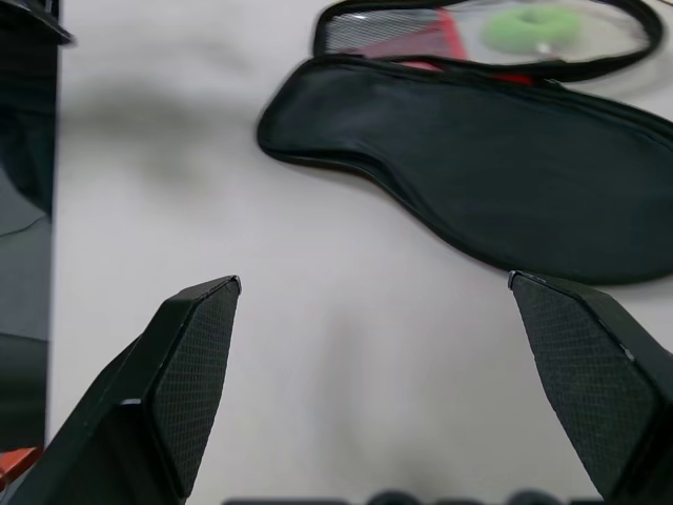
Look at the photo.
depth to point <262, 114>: 288 millimeters.
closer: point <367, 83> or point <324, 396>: Point <324, 396>.
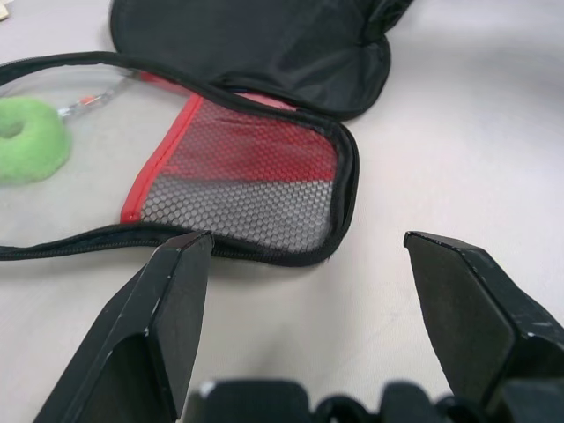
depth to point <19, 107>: 225 millimeters.
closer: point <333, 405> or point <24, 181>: Point <333, 405>.
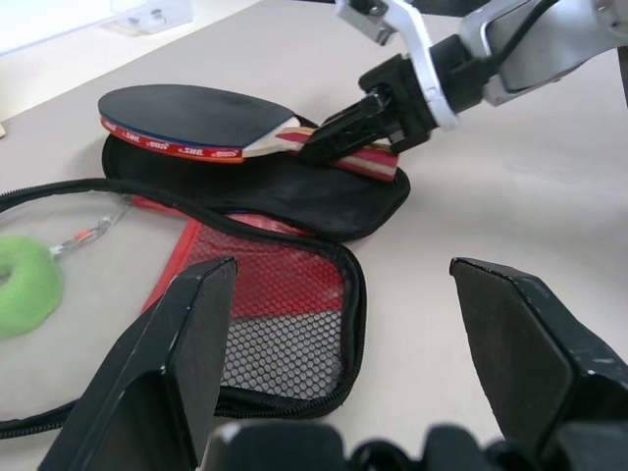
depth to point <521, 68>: 228 millimeters.
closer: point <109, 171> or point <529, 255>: Point <529, 255>.
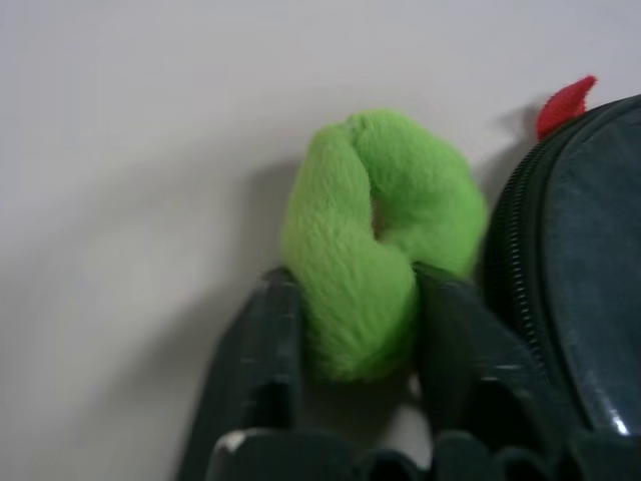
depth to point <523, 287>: 92 millimeters.
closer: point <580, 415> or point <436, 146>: Point <580, 415>.
